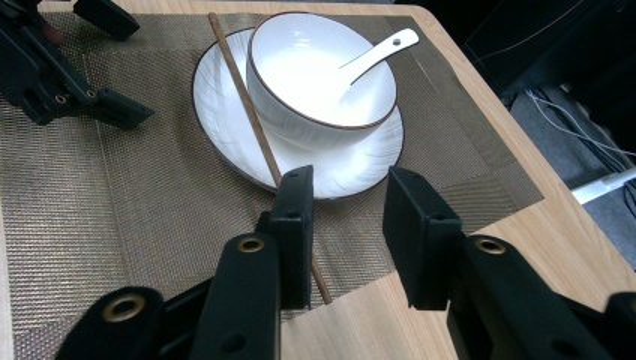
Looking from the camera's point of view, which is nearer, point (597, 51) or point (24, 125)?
point (24, 125)

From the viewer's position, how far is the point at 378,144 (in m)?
0.297

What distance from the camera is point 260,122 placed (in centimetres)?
23.9

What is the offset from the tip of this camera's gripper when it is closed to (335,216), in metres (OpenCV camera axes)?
(0.006, 0.023, 0.152)

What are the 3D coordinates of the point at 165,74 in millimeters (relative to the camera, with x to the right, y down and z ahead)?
(-131, -91, 279)

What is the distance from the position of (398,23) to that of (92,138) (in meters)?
0.389

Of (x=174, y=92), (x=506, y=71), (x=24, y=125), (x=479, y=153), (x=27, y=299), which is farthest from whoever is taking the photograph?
(x=506, y=71)

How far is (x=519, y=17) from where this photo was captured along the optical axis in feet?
3.686

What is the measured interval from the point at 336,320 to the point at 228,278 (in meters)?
0.184

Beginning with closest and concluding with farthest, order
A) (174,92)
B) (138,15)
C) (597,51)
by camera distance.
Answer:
(174,92)
(138,15)
(597,51)

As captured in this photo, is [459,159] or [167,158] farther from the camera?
[459,159]

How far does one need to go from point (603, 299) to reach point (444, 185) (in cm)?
18.8

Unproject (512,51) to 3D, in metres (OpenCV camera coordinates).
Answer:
(0.723, -0.475, 1.202)

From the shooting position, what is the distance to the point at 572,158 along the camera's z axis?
152.3cm

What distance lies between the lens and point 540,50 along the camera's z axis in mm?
1209

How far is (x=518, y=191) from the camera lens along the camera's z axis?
35.1 centimetres

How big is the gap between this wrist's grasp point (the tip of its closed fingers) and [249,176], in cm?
12.8

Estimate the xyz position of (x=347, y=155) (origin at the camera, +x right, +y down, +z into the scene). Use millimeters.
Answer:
(26, -21, 287)

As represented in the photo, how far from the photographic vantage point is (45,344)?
0.561ft

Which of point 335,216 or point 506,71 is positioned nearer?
point 335,216

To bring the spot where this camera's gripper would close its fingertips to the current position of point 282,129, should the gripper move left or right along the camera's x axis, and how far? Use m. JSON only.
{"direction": "left", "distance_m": 0.033}

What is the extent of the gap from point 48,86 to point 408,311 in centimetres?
27.0

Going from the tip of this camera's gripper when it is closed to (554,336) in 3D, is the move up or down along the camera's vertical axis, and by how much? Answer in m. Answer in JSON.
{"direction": "down", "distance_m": 0.017}

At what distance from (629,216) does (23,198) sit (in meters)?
2.053

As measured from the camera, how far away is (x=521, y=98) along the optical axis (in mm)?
1637

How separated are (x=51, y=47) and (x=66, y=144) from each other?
0.067 meters

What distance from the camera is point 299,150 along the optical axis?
0.274 metres
